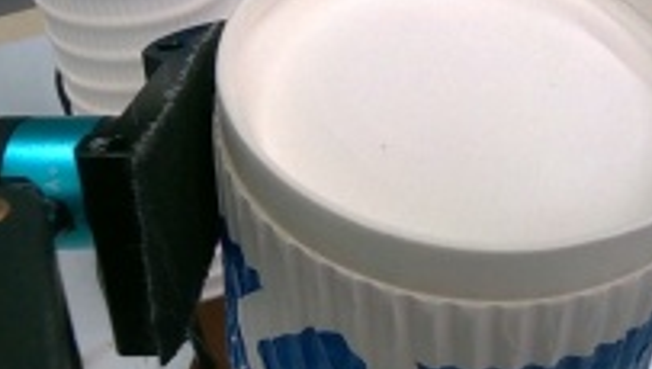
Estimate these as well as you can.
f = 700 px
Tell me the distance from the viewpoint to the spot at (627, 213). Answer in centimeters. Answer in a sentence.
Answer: From where the picture was taken, the spot at (627, 213) is about 7.3 cm away.
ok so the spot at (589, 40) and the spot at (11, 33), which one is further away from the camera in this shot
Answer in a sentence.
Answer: Measured from the camera, the farther of the spot at (589, 40) and the spot at (11, 33) is the spot at (11, 33).
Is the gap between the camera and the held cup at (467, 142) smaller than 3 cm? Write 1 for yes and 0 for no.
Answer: 0
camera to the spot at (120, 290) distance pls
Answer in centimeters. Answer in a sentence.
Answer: Relative to the camera, the spot at (120, 290) sits at a depth of 8.4 cm.
